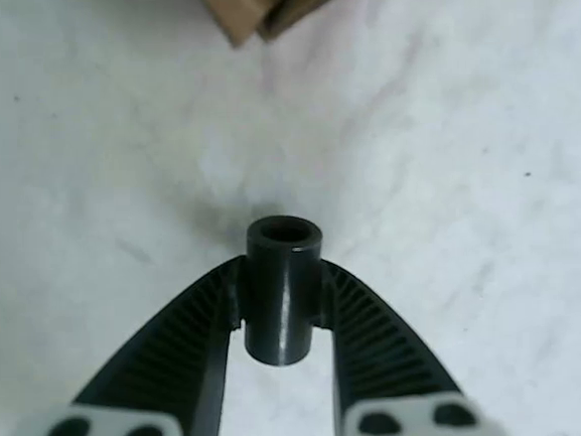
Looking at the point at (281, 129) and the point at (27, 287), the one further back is the point at (27, 287).
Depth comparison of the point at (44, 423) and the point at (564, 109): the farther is the point at (564, 109).
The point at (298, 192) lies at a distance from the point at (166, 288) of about 5.3 centimetres.
